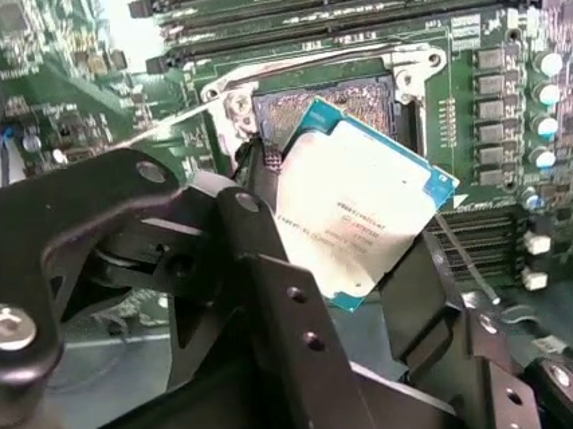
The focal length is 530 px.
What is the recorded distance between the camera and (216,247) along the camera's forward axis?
0.11 m

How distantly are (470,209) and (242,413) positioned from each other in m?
0.20

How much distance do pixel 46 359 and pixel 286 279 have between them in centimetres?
4.1

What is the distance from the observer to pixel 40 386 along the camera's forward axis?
64 millimetres

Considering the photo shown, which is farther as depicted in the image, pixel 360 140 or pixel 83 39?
pixel 83 39

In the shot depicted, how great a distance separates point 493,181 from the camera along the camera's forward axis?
0.776 feet

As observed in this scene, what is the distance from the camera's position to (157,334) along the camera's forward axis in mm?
290

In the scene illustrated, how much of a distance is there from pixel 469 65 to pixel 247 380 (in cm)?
18.6

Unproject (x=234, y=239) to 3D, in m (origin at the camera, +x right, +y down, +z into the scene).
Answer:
(-0.010, 0.005, 0.100)

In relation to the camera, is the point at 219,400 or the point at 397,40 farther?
the point at 397,40

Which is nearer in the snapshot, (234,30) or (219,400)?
(219,400)

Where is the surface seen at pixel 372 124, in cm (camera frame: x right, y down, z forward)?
(3.7, -3.9, 23.2)

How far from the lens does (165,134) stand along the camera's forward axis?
0.24 metres

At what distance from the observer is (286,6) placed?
21.3cm

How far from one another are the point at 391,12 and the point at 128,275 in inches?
6.22

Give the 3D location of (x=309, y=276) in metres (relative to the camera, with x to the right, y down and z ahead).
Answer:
(0.004, 0.011, 0.096)

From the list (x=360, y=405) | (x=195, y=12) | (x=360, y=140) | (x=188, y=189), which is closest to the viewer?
(x=360, y=405)

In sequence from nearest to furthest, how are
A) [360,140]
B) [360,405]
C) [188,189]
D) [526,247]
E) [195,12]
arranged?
[360,405]
[188,189]
[360,140]
[195,12]
[526,247]

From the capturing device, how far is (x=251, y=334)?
85mm

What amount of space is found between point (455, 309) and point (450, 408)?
35 mm

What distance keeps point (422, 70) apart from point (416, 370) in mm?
140

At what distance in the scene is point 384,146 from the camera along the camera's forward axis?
144 millimetres

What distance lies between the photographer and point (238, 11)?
215 mm
